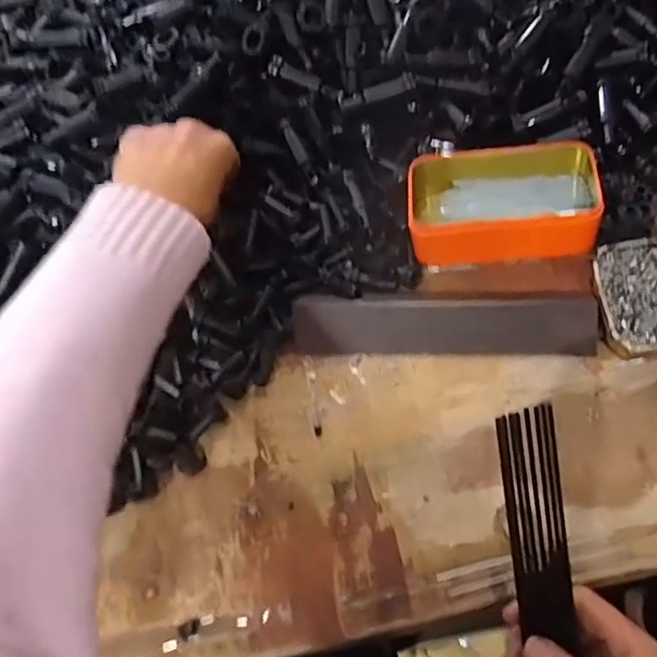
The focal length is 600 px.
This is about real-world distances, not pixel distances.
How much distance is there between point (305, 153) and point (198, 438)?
24.5 cm

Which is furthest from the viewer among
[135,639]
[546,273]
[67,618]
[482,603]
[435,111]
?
[435,111]

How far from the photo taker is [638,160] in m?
0.438

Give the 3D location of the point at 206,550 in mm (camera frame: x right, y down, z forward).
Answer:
(-71, 138, 407)

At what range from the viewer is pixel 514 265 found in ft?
1.471

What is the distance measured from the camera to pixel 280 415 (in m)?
0.439

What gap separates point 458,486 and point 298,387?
13.5 centimetres

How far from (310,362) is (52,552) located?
0.220 m

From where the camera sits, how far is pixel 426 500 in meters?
0.383

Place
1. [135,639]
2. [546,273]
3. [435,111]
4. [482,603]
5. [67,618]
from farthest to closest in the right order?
[435,111] → [546,273] → [135,639] → [482,603] → [67,618]

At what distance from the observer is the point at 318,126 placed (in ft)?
1.678

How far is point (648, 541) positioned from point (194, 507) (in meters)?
0.288

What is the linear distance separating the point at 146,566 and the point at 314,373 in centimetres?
15.9

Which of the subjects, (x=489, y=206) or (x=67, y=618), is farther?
(x=489, y=206)

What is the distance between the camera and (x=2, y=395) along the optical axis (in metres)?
0.268

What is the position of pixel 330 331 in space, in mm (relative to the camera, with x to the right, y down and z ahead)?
(6, 2, 445)

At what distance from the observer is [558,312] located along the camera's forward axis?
0.406 metres

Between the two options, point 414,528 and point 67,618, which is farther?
point 414,528

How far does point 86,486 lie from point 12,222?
31.6 cm

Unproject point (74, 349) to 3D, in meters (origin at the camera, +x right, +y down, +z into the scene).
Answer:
(-0.107, 0.008, 0.291)

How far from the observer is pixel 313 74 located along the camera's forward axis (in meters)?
0.524

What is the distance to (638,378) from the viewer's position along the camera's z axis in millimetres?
382
